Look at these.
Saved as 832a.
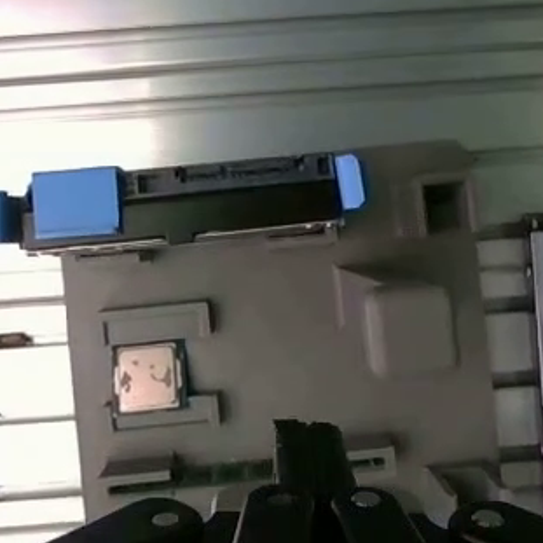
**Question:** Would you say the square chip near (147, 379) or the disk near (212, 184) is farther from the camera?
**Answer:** The square chip

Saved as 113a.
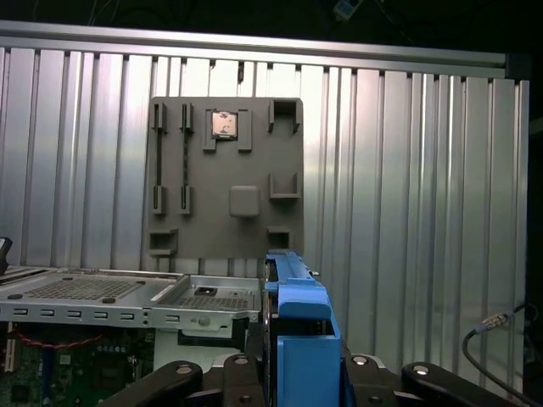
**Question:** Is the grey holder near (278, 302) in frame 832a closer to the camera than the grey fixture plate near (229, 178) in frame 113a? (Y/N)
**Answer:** Y

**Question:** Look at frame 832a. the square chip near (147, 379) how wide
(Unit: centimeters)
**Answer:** 3.6 centimetres

